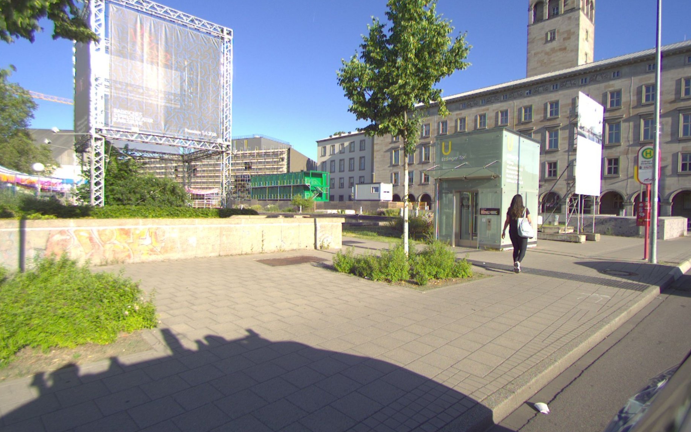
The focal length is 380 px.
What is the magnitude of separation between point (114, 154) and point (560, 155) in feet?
180

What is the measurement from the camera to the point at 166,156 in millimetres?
19539

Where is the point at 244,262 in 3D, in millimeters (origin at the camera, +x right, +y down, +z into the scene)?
(-2292, 1017, 8482)

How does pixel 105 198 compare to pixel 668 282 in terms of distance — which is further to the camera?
pixel 105 198

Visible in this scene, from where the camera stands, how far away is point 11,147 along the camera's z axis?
2137 inches

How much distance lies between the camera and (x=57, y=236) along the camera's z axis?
7.15 meters

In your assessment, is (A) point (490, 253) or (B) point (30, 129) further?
(B) point (30, 129)

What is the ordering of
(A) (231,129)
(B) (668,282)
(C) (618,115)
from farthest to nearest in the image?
(C) (618,115) > (A) (231,129) > (B) (668,282)

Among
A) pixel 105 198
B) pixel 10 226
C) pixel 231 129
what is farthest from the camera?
pixel 231 129

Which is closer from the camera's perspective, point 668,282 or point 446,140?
point 668,282

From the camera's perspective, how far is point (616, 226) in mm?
24852

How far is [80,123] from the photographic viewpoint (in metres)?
15.1

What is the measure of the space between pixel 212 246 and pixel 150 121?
25.4 ft

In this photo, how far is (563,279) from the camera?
25.6 ft

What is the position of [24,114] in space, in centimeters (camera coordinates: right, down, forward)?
(-4994, -1514, 5735)

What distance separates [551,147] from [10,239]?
195ft

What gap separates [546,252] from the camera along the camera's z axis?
12.9 meters

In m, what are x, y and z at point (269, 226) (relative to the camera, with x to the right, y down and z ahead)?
(-2.11, 0.27, 10.36)

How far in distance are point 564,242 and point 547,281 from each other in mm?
10615

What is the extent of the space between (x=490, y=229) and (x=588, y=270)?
4757 millimetres

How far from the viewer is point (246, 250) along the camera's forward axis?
9.90m

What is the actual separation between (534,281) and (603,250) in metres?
8.92

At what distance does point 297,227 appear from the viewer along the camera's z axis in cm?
1100
